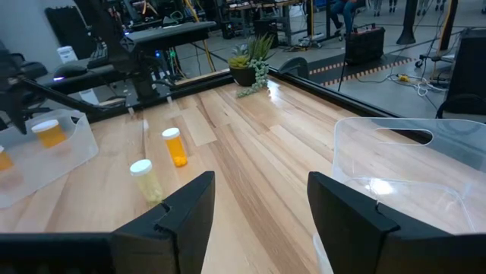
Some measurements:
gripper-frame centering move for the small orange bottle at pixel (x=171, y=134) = 0.12 metres left and 0.07 metres down
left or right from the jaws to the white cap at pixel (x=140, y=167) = left
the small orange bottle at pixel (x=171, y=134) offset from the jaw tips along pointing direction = 0.26 metres
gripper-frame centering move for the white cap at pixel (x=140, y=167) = 0.14 metres left and 0.08 metres down
